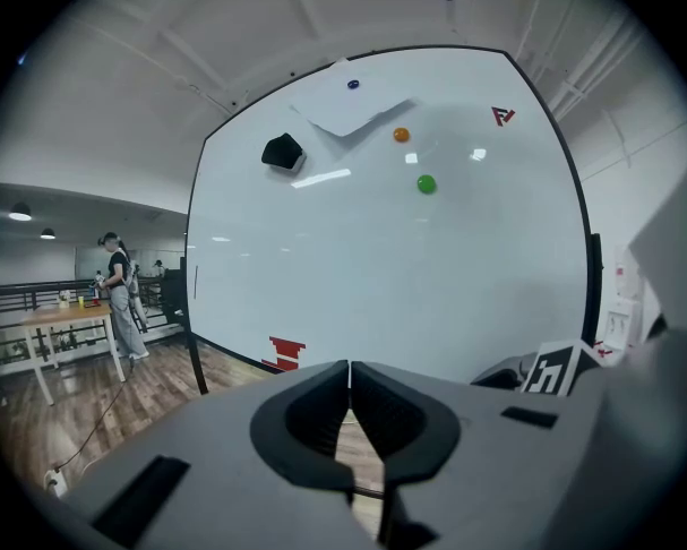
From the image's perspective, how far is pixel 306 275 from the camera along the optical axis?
352mm

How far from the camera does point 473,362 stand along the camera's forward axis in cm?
23.4

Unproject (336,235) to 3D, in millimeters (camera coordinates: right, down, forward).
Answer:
(-13, -76, 325)

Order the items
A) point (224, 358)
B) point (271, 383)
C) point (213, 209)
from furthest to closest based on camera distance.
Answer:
point (224, 358) > point (213, 209) > point (271, 383)

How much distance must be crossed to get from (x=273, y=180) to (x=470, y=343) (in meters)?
0.551

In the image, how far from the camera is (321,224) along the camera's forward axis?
0.336m

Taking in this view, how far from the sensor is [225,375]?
1.565m

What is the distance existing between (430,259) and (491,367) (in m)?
0.226

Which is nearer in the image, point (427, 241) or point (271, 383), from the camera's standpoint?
point (271, 383)

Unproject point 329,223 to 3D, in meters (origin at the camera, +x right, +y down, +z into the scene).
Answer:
(-0.027, -0.102, 0.330)

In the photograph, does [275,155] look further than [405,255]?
Yes

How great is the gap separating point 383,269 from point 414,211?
0.117 m

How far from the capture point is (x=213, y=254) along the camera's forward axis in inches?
19.22

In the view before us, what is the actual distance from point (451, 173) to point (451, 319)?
0.254 meters

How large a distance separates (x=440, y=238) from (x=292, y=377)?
11.09 inches

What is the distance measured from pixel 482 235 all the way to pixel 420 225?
107 millimetres

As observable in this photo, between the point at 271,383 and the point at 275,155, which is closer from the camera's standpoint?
the point at 271,383

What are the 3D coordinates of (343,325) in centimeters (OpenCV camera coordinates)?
(0.0, 9.8, 32.3)

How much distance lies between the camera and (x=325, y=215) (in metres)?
0.333

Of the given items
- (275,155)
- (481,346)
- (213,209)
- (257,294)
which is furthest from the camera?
(213,209)

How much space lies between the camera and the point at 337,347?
329 mm

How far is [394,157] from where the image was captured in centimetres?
27.9

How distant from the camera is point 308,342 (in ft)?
1.163
